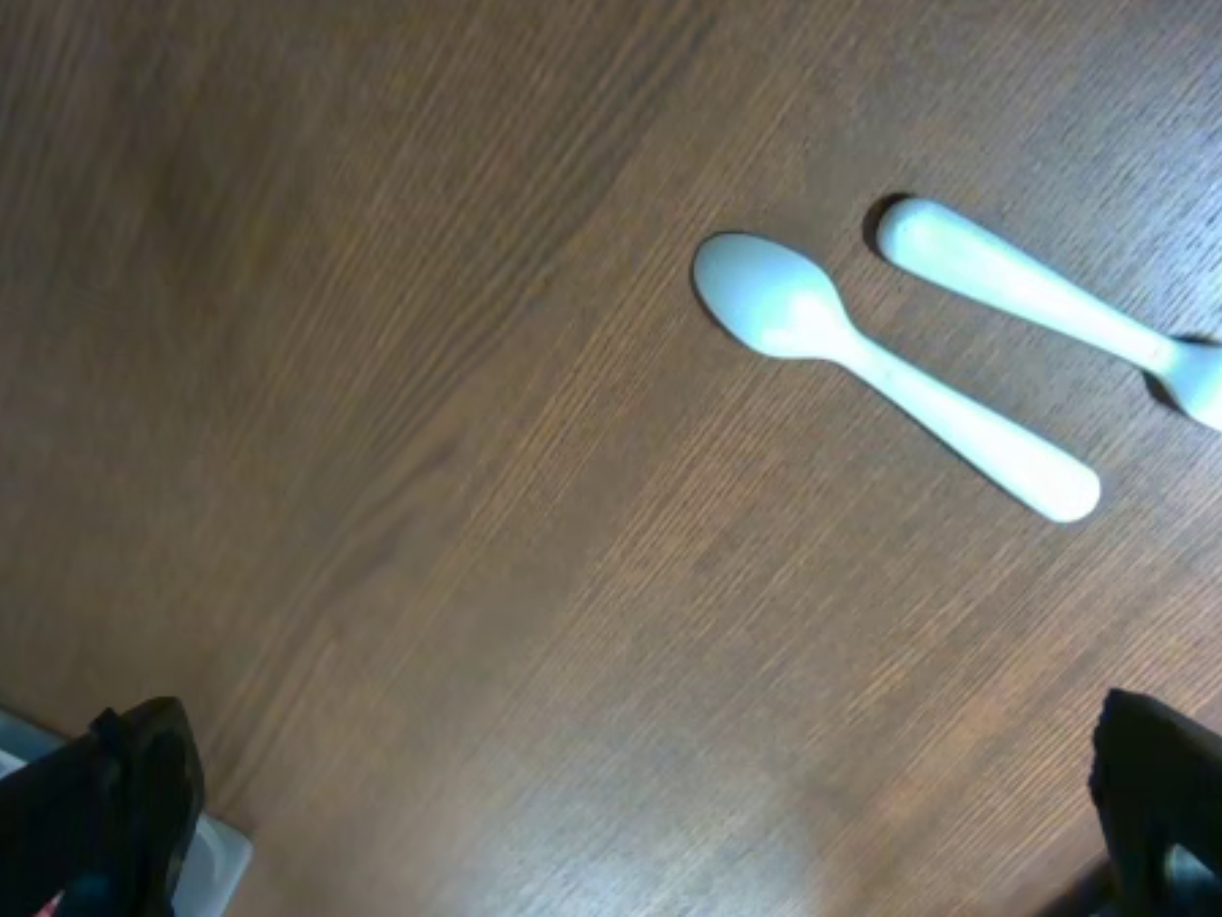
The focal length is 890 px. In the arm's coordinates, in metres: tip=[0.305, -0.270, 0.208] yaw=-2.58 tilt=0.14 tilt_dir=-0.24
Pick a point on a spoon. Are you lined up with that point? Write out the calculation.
Spoon: at (768, 292)
Spot straight below the gripper: (690, 322)
Error right in the image ≈ 0.024 m
Error up in the image ≈ 0.012 m
Image right, in the arm's axes = (cos(yaw), sin(yaw)) = (cos(-2.58), sin(-2.58)) = (-0.846, -0.533)
Image up, in the arm's axes = (-sin(yaw), cos(yaw)) = (0.533, -0.846)
Move = error right * image right + error up * image up = 0.024 * (-0.846, -0.533) + 0.012 * (0.533, -0.846) = (-0.014, -0.023) m
New position = tip + move = (0.305, -0.270) + (-0.014, -0.023) = (0.291, -0.293) m
Length of the move = sqrt((-0.014)^2 + (-0.023)^2) = 0.027 m
Lined up (within 0.02 m)? 0.027 >= 0.02, so no
